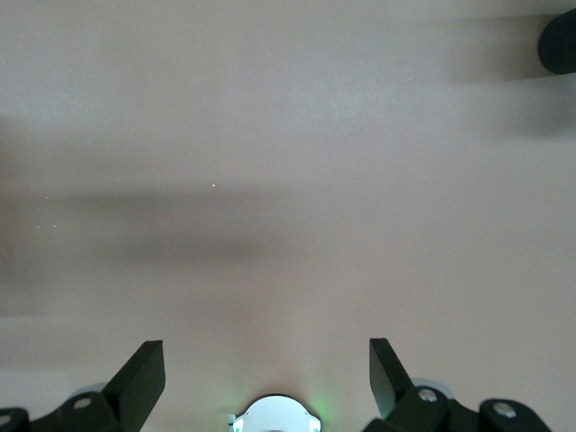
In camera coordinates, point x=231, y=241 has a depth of 66.1 centimeters.
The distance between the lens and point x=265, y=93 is 59.8 centimeters.
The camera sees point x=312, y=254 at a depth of 66.7 centimeters.
